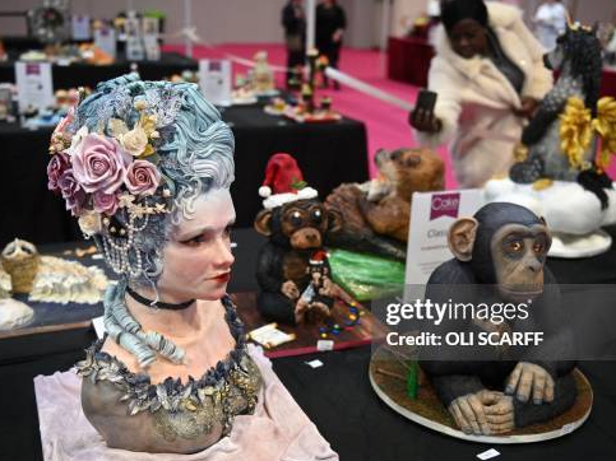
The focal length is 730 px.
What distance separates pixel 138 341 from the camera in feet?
4.21

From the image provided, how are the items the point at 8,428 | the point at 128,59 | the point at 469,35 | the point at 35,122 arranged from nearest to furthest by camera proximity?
the point at 8,428
the point at 469,35
the point at 35,122
the point at 128,59

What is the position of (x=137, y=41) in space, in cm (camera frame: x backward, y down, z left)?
(-550, -143, 129)

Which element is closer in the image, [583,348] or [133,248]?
[133,248]

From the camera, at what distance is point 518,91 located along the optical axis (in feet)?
9.65

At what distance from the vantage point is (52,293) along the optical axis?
2.08 meters

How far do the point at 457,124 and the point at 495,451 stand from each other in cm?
178

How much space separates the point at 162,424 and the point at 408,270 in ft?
3.18

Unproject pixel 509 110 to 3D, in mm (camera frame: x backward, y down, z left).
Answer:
(-2953, -486, -813)

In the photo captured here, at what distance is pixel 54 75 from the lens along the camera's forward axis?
500cm

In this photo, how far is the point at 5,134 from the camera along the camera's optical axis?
3223mm

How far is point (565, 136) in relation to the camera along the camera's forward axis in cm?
236

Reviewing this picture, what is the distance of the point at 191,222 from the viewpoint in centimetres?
122

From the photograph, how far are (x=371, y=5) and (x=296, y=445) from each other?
11931 mm

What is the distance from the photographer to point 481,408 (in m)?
1.40

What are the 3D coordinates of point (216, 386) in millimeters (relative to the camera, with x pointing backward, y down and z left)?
(-1335, 287, 169)

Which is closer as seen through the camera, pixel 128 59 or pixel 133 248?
pixel 133 248

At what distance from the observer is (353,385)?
1.63 metres

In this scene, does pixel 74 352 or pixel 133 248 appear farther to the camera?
pixel 74 352

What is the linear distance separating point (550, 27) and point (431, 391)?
6.74 metres

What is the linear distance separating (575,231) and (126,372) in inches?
65.7

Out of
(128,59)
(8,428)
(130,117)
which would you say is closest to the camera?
(130,117)

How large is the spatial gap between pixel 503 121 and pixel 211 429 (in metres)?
2.10
